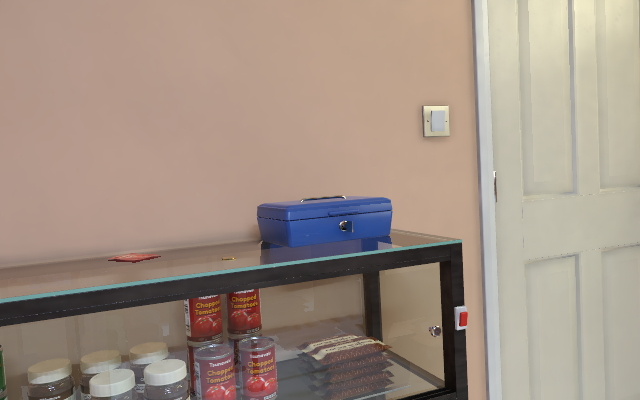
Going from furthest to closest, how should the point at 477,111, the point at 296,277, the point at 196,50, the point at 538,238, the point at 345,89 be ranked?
1. the point at 538,238
2. the point at 477,111
3. the point at 345,89
4. the point at 196,50
5. the point at 296,277

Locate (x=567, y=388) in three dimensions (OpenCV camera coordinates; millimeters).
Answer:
(794, 605, 1665)

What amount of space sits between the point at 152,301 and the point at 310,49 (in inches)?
29.76

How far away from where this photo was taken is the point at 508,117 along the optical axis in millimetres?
1529

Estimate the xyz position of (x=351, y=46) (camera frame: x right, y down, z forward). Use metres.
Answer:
(0.080, -0.389, 1.316)

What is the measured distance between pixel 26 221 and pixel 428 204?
96.6cm

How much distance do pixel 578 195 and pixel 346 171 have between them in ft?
2.72

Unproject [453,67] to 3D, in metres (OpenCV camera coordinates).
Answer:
(0.371, -0.369, 1.443)

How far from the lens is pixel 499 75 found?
1511 mm

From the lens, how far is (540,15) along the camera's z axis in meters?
1.57

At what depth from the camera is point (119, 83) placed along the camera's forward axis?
1102 mm

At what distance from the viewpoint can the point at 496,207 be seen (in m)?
1.52

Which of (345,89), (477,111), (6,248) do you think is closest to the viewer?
(6,248)

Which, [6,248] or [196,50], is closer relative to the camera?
[6,248]

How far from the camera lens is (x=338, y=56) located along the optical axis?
130.3 cm

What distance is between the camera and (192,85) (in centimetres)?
116.2

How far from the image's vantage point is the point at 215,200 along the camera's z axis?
119.1 centimetres

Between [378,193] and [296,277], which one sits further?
[378,193]

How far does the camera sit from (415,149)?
140.2 cm

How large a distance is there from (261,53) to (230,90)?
0.389 ft

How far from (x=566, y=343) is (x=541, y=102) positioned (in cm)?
76.8

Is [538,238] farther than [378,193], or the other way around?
[538,238]

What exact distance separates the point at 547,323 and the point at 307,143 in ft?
3.19
